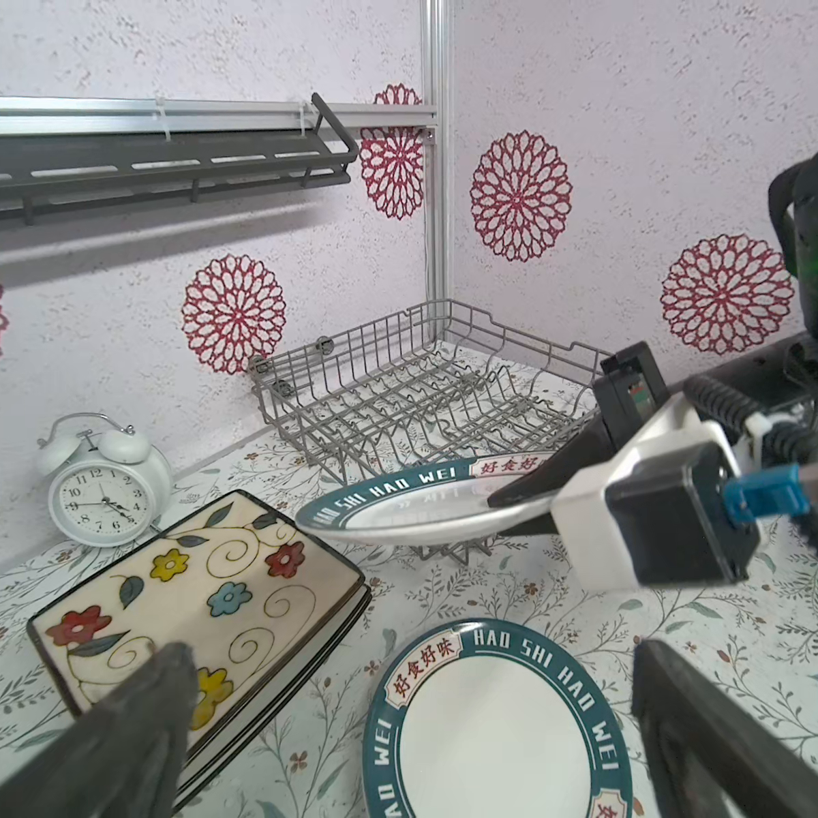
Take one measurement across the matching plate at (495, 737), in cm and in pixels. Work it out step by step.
Actual size ≈ 18.4 cm
Opposite edges: (366, 717), (617, 717)
Size in the image = 617 - 366 = 251 px
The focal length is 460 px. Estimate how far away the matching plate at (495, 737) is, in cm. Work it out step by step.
Distance = focal length × actual size / size in the image = 460 × 18.4 / 251 = 33.7 cm
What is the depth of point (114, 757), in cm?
6.2
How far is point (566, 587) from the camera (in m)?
0.466
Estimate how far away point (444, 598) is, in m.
0.464
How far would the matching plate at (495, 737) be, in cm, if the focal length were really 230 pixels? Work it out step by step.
Distance = focal length × actual size / size in the image = 230 × 18.4 / 251 = 16.9 cm
